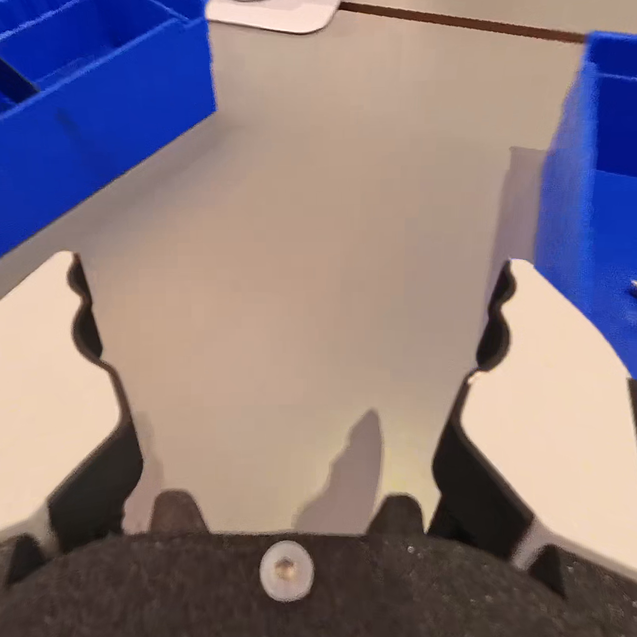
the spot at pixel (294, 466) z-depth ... 26.1 centimetres.
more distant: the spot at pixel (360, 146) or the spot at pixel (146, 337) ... The spot at pixel (360, 146).
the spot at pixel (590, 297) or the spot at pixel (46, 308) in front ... The spot at pixel (46, 308).
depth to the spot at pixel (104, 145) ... 32.3 centimetres.
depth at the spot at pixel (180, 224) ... 33.6 centimetres.
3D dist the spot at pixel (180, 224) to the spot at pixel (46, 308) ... 26.2 centimetres.
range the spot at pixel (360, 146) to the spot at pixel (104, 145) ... 21.5 centimetres.
